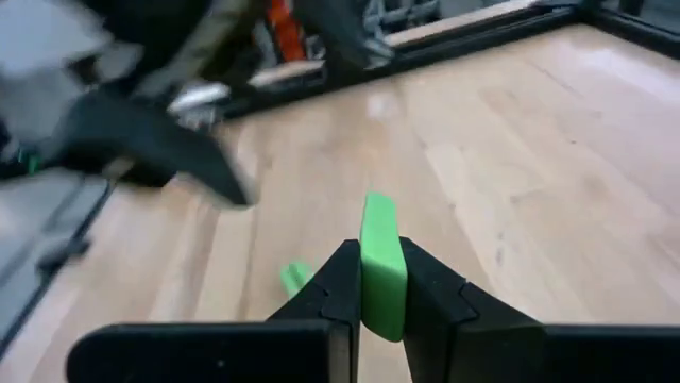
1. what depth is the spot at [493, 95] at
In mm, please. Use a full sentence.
The spot at [493, 95] sits 419 millimetres from the camera.
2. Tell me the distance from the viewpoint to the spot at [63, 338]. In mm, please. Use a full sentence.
Measured from the camera, the spot at [63, 338] is 307 millimetres away.
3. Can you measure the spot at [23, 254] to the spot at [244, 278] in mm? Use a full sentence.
Measured in 3D, the distance from the spot at [23, 254] to the spot at [244, 278] is 339 millimetres.
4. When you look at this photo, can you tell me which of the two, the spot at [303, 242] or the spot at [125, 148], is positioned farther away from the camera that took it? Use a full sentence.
When the spot at [303, 242] and the spot at [125, 148] are compared by camera distance, the farther is the spot at [303, 242].
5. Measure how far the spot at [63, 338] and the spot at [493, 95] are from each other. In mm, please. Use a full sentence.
The actual distance between the spot at [63, 338] and the spot at [493, 95] is close to 516 millimetres.
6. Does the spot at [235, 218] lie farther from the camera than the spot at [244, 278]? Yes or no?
yes
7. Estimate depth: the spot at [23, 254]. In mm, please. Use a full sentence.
The estimated depth of the spot at [23, 254] from the camera is 431 millimetres.
